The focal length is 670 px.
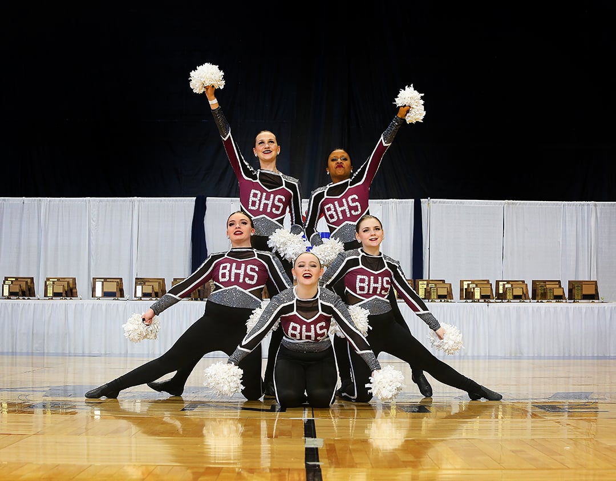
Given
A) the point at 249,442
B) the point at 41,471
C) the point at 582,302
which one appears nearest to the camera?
the point at 41,471

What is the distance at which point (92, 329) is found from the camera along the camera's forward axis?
8086mm

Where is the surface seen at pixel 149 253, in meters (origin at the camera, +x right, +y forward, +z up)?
(-2.36, 10.03, -0.20)

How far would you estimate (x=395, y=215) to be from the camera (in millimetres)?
9922

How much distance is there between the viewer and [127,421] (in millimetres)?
3520

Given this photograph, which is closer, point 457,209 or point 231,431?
point 231,431

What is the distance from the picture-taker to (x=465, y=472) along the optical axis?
245cm

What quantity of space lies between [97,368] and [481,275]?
19.2 ft

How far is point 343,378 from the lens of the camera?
4.82m

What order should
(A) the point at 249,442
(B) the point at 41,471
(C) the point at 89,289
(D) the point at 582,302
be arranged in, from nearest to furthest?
(B) the point at 41,471
(A) the point at 249,442
(D) the point at 582,302
(C) the point at 89,289

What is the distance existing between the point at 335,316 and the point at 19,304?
17.8 ft

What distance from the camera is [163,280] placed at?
8719 mm

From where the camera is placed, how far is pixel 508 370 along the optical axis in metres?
6.54

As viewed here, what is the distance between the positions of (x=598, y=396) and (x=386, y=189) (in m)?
5.89

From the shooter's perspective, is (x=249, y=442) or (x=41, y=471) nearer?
(x=41, y=471)

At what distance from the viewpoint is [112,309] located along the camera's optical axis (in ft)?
26.5

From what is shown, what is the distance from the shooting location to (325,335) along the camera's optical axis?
14.0ft

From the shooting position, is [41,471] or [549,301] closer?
[41,471]

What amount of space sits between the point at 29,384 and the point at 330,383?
241 centimetres

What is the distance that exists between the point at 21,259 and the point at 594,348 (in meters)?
8.06

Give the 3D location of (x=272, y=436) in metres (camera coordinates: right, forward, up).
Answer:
(-0.16, 3.14, -0.91)

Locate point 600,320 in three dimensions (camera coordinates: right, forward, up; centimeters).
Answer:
(359, 827, -98)

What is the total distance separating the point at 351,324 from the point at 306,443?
48.8 inches
